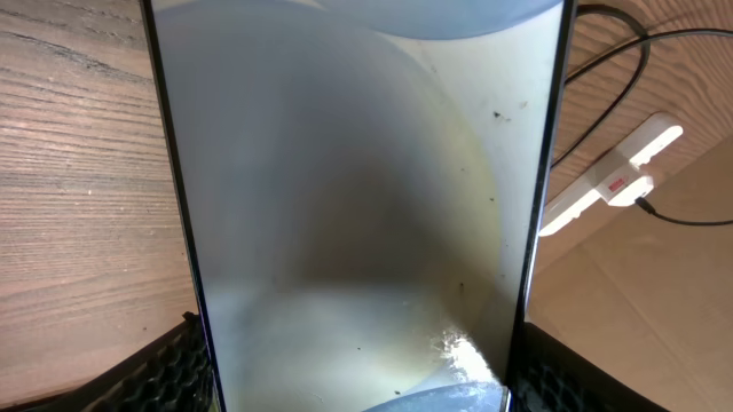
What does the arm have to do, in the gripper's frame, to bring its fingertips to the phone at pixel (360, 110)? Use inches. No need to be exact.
0 to the left; 2 up; 0 forward
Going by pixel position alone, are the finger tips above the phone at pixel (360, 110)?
no
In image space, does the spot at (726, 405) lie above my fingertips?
no
